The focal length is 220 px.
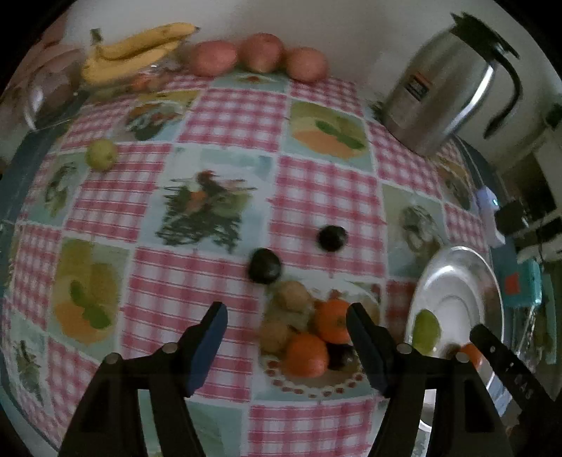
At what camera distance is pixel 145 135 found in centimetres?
20.2

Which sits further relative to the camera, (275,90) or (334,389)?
(275,90)

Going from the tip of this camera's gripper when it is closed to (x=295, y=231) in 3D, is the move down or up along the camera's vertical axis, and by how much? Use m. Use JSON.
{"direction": "up", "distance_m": 0.049}

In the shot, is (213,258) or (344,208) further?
(344,208)

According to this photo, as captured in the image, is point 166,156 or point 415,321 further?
point 166,156

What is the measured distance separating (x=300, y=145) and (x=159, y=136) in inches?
6.84

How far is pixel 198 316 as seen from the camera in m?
0.162

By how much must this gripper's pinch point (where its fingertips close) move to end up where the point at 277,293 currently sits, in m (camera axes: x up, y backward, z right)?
(-0.003, -0.049, -0.006)

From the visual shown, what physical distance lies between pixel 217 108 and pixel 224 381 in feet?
0.998

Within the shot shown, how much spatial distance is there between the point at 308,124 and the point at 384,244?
175 mm

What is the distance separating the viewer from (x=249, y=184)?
205 millimetres

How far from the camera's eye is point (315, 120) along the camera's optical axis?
0.815 ft

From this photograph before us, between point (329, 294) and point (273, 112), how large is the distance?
22.9 cm

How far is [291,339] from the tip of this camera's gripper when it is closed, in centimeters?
4.0

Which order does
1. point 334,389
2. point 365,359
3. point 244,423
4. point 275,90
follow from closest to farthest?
point 365,359 → point 244,423 → point 334,389 → point 275,90

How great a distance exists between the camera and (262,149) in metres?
0.220

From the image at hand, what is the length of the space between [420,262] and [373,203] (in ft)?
0.292

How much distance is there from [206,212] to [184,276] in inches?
2.43

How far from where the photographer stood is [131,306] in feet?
0.496

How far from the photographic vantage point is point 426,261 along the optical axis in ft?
0.715

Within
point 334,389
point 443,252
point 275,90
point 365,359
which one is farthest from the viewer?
point 275,90

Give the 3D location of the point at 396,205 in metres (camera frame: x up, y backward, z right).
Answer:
(0.051, -0.232, 0.134)

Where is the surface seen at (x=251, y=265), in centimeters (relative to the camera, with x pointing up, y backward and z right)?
(-1.4, -16.4, -2.5)

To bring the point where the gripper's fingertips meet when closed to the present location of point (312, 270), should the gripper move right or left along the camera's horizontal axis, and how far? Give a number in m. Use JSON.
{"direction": "right", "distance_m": 0.025}

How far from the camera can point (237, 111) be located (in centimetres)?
23.1

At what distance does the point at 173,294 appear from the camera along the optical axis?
0.535 ft

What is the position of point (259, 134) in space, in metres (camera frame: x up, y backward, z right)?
(0.132, -0.225, -0.029)
